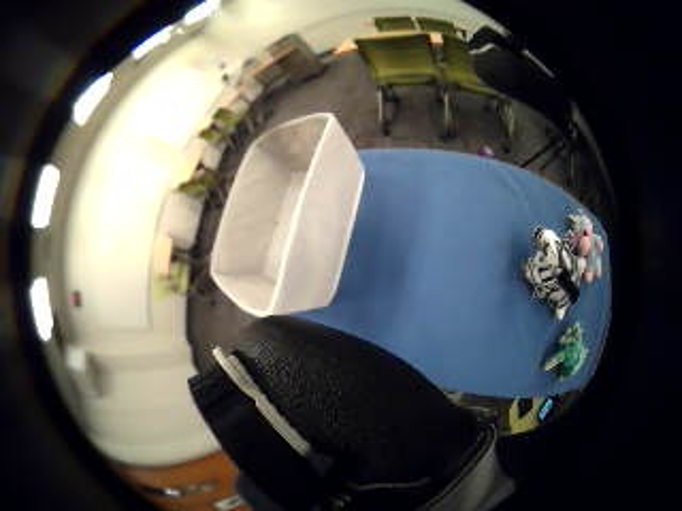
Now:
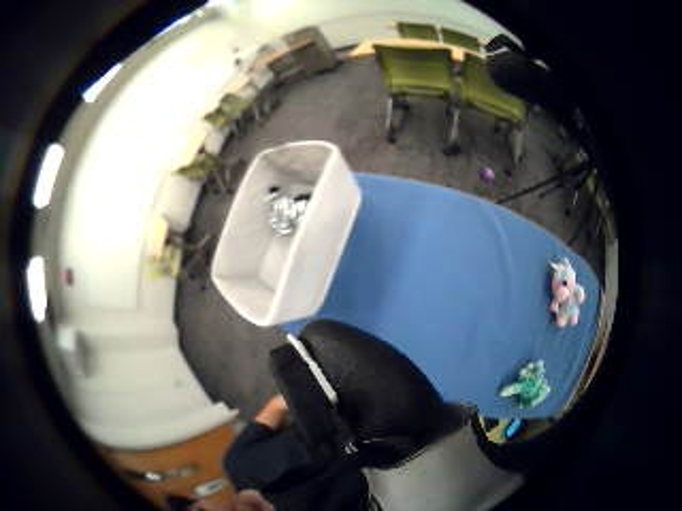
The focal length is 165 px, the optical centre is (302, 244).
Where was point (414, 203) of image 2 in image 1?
[423, 171]
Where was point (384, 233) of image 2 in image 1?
[397, 206]
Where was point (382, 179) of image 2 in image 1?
[385, 153]
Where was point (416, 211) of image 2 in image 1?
[427, 179]
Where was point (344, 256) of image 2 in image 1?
[356, 238]
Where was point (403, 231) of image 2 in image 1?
[417, 201]
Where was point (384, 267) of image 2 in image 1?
[403, 243]
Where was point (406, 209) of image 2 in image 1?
[415, 179]
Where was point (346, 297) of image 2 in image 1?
[364, 284]
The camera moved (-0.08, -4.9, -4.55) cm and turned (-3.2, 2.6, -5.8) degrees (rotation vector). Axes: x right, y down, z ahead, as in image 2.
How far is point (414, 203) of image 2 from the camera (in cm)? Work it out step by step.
Match in image 1: (423, 171)
Lens distortion: too large to triangulate
Depth by eye ≈ 32.8 cm
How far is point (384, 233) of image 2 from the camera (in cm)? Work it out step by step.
Match in image 1: (397, 206)
Lens distortion: too large to triangulate
Depth by eye ≈ 34.9 cm
